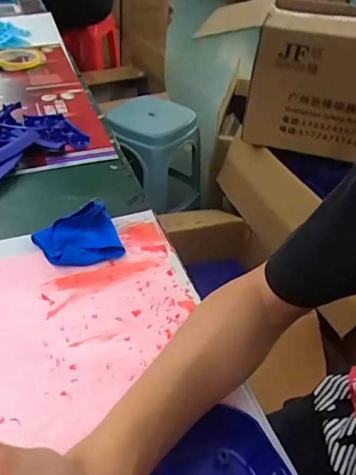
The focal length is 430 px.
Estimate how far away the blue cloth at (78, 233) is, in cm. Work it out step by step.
Edge pixels: (48, 261), (113, 225)
True span ~ 8.7 cm
Span in pixels = sqrt((113 - 48)**2 + (261 - 225)**2) = 74 px
Depth = focal length * true span / span in pixels = 430 * 8.7 / 74 = 50.6 cm
